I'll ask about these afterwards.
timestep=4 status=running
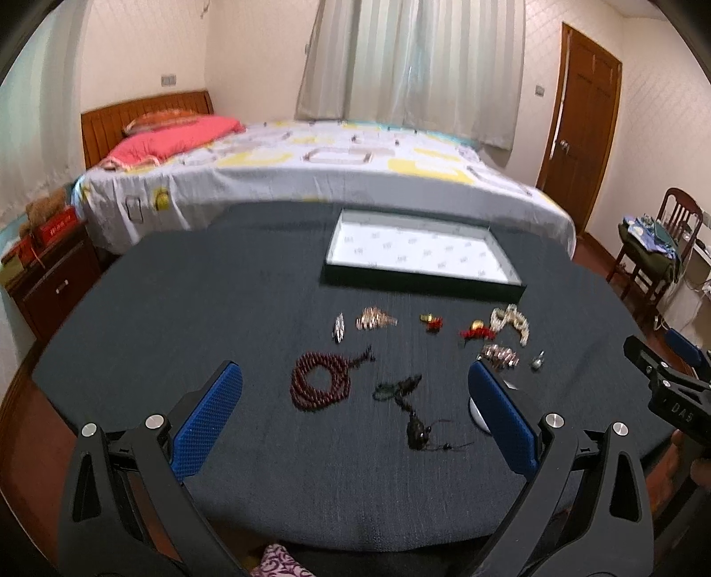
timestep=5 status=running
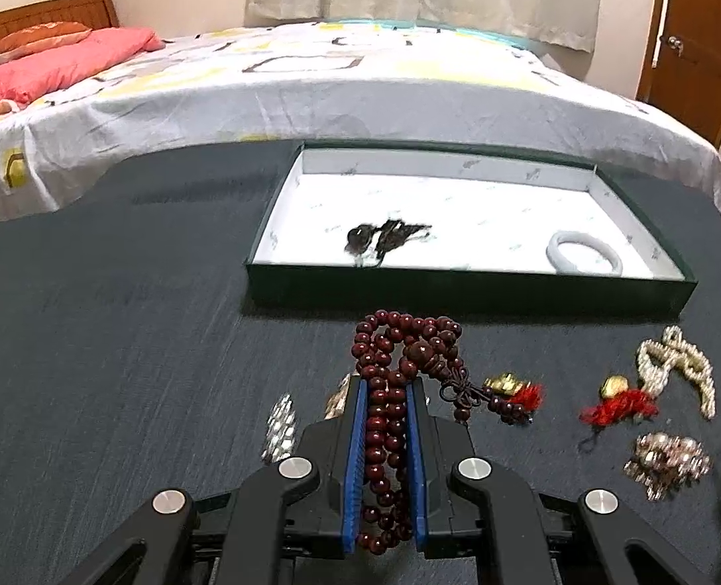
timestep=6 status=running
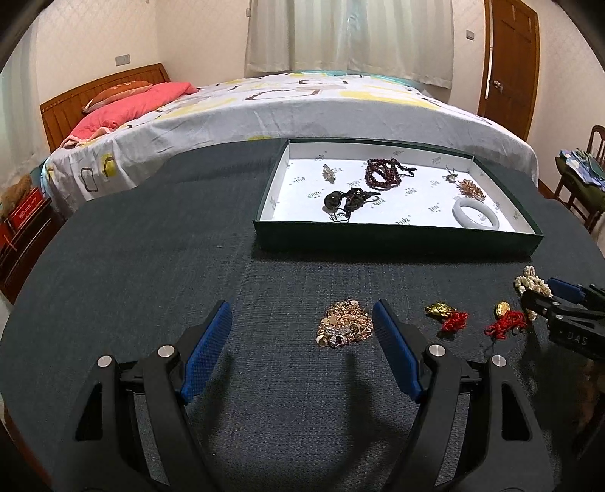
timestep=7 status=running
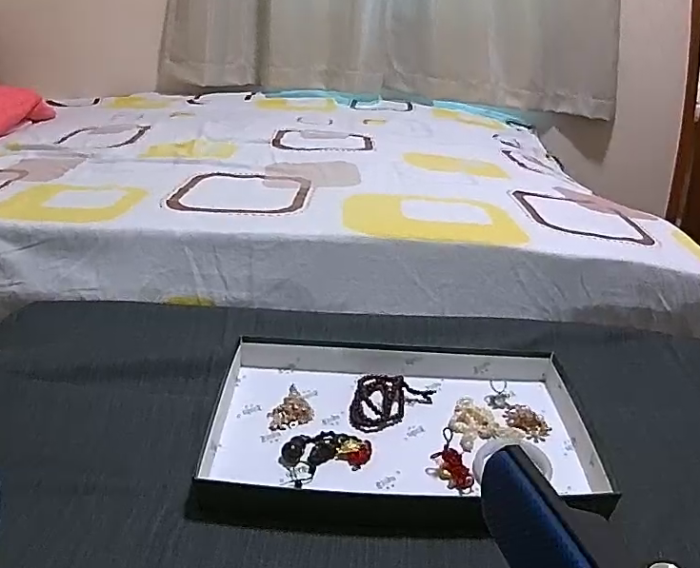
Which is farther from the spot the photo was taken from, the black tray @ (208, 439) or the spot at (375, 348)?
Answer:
The spot at (375, 348).
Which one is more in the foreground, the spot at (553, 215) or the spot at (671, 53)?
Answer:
The spot at (553, 215).
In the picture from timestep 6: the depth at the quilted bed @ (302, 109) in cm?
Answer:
Approx. 46.6 cm.
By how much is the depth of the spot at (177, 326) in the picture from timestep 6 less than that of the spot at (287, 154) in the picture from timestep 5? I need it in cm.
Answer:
33.2 cm.
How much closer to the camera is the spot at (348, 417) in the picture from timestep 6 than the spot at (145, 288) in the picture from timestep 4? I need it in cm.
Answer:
24.8 cm.
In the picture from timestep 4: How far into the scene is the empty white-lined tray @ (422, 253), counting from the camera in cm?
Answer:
Approx. 49.1 cm.
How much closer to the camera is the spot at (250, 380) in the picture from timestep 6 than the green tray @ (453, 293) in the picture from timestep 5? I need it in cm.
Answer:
11.7 cm.
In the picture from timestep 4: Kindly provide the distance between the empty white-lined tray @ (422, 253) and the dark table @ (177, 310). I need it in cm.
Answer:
Approx. 42.1 cm.
